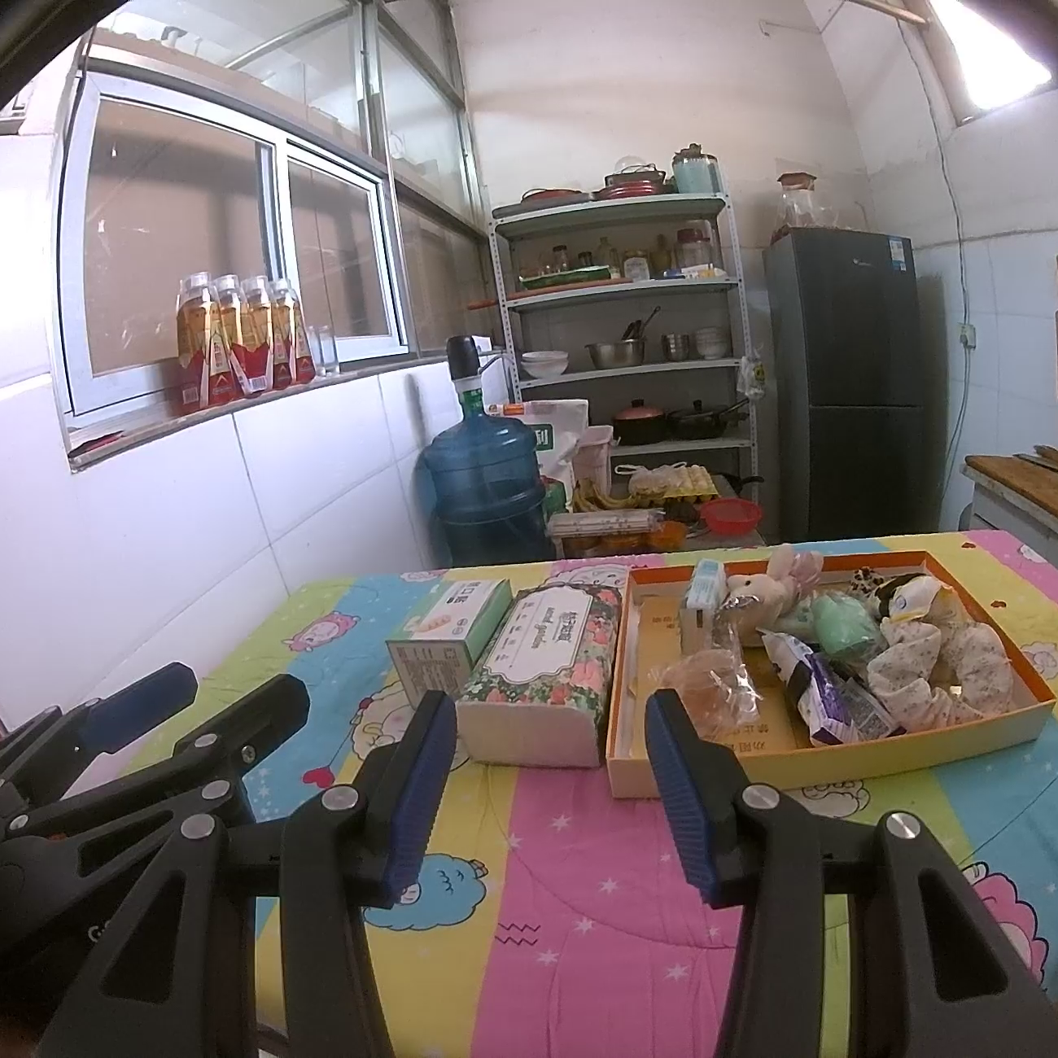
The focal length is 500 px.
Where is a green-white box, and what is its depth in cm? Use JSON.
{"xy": [444, 640], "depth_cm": 32.6}
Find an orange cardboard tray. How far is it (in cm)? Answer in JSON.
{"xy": [774, 762], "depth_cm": 23.1}
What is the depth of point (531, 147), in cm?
179.0
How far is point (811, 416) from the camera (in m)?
1.716
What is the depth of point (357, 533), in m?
0.850
